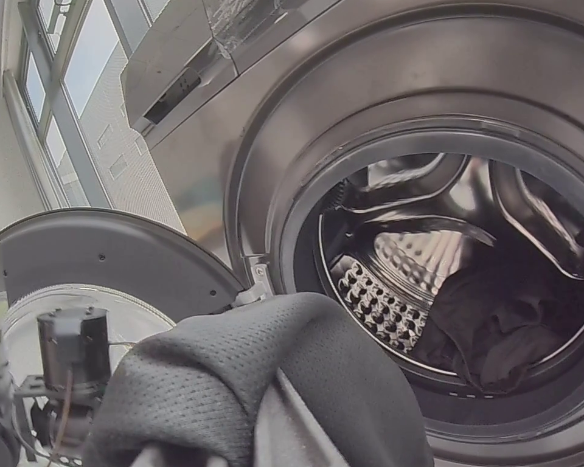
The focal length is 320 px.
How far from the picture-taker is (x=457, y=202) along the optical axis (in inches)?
18.60

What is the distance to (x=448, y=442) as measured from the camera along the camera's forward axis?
0.32m

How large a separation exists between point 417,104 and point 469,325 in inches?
11.28

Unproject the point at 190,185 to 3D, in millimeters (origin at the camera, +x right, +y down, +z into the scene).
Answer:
(-122, -57, 364)

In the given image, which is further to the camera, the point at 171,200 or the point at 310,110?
the point at 171,200

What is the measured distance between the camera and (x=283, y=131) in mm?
268

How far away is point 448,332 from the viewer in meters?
0.36

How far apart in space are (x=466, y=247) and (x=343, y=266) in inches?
8.67

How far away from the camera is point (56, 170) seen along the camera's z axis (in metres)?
2.74

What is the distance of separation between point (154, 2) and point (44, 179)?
2.59 metres

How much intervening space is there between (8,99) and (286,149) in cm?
402.0

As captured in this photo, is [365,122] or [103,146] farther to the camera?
[103,146]

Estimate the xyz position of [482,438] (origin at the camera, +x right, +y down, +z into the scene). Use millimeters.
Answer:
(201, 213, 281)

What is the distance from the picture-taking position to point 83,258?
11.61 inches

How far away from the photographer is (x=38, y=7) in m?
1.73

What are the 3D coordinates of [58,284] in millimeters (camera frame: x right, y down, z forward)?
(-255, 64, 292)

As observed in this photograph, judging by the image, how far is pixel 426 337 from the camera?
40.9cm

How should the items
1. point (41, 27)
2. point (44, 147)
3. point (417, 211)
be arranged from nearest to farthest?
point (417, 211)
point (41, 27)
point (44, 147)

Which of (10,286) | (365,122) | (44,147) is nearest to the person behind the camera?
(365,122)

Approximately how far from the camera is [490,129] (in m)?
0.17

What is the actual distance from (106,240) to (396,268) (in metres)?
0.51

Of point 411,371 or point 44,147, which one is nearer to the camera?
point 411,371

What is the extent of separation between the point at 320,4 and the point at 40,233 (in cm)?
35.0
